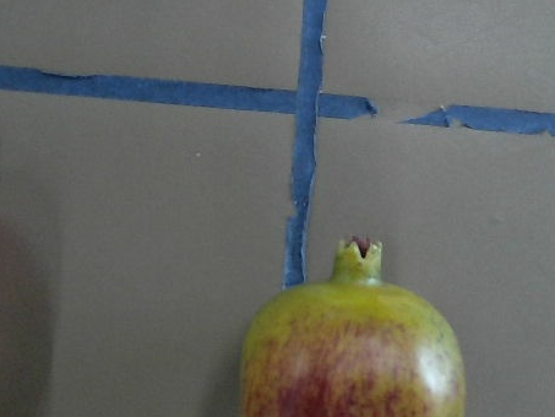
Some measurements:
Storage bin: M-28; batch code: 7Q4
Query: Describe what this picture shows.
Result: A yellow-green and red pomegranate is on a grayish-brown surface marked with torn blue tape.
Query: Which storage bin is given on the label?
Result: M-28
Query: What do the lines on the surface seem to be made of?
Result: They seem to be made of strips of tape.
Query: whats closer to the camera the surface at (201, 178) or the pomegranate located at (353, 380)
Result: pomegranate located at (353, 380)
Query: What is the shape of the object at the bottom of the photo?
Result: Rounded, with a small crown on top
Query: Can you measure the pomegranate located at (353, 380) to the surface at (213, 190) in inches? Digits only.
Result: 4.1
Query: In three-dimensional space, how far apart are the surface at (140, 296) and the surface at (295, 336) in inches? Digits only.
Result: 3.5
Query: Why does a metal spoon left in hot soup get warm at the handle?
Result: Heat travels along the metal by conduction.
